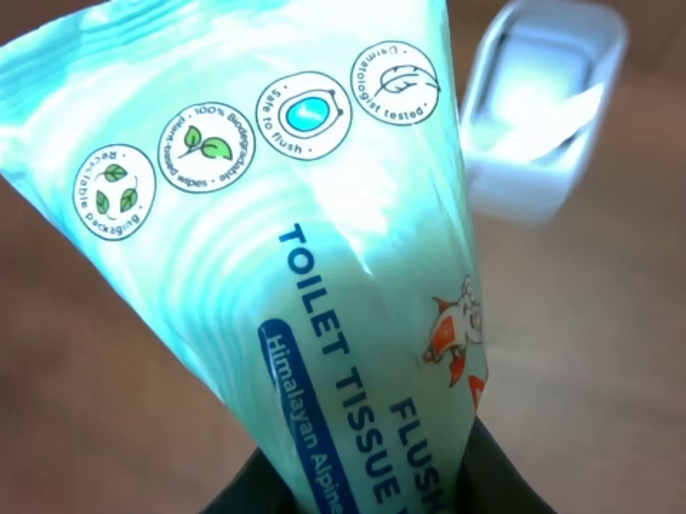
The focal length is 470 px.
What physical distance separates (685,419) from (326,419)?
350 millimetres

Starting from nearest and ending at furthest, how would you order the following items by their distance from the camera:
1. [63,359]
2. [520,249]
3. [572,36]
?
[572,36]
[520,249]
[63,359]

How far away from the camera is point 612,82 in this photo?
0.39 m

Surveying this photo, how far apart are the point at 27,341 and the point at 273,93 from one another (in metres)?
0.43

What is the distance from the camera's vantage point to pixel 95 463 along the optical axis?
37.2cm

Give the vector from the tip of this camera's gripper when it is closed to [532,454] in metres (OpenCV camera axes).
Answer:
(0.126, 0.105, 0.221)

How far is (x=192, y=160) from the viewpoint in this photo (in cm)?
7.9

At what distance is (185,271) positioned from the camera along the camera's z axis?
7.4 centimetres

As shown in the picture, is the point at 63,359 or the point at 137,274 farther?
the point at 63,359

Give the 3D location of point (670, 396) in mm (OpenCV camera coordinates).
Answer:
(232, 99, 310)

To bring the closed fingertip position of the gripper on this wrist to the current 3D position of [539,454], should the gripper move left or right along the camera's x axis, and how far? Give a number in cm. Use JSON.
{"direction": "right", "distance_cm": 13.1}

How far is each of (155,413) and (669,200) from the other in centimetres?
44.2

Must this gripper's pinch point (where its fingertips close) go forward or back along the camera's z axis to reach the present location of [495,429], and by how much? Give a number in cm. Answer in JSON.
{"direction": "forward", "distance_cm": 23.1}

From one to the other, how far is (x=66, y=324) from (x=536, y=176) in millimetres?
400

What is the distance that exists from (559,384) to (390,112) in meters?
0.31

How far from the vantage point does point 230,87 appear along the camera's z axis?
0.275ft

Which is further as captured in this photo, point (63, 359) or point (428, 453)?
point (63, 359)

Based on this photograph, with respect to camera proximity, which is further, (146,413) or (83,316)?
(83,316)

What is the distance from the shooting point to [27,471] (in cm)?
37.9

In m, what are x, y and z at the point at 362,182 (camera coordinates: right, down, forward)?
(0.003, -0.012, 0.075)

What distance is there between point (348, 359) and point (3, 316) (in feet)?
1.53

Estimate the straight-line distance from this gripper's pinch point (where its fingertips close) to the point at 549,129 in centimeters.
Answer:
28.4

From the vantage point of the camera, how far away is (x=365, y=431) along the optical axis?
66 mm

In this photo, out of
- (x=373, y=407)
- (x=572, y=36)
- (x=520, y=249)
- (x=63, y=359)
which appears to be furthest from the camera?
(x=63, y=359)

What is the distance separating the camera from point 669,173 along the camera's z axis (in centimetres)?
35.6

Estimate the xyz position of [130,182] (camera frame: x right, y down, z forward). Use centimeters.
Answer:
(-3.5, -1.3, 8.0)

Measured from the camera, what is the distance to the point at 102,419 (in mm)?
381
